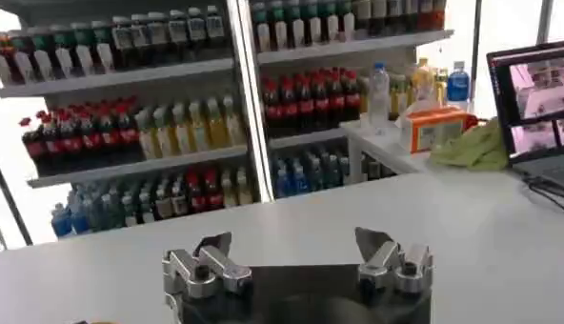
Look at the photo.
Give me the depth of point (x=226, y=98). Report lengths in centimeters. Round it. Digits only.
134
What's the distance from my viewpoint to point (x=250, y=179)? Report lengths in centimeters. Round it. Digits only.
143
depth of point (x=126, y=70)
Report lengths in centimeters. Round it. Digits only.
125
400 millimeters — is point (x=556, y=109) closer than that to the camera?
no
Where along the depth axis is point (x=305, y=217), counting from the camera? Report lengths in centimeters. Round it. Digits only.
56
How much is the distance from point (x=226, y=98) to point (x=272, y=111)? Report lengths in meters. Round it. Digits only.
0.20
